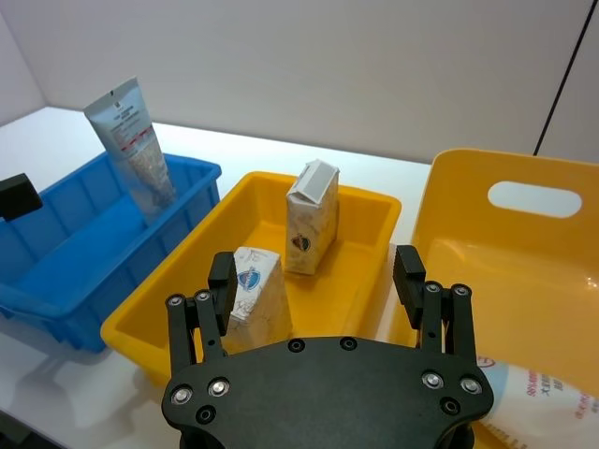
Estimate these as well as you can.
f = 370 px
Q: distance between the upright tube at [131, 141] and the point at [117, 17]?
36.3 cm.

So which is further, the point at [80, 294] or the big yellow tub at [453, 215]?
The big yellow tub at [453, 215].

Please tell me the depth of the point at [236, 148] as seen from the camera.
61.0 cm.

